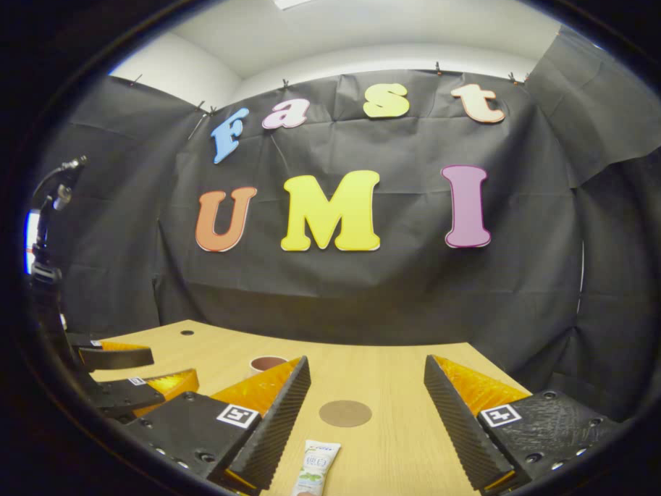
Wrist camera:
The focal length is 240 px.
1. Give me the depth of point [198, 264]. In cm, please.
91.3 centimeters
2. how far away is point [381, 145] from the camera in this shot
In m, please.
0.789 meters
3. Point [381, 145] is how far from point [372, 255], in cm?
48.0 centimeters
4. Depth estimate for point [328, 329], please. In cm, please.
77.4 centimeters
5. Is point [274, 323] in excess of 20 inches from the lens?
yep
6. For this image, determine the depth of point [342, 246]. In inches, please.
30.6 inches
